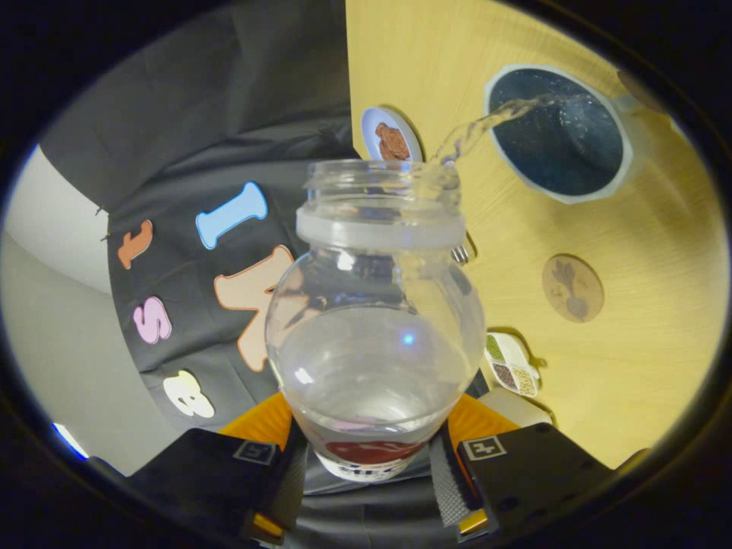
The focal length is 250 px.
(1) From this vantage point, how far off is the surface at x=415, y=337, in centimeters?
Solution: around 6.2 cm
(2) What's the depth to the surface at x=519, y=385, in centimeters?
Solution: around 34.1 cm
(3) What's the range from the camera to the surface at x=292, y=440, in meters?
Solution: around 0.074 m
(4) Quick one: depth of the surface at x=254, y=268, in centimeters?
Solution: around 74.0 cm
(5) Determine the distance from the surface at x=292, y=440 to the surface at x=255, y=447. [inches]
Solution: around 0.7 in
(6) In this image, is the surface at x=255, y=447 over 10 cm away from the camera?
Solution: no
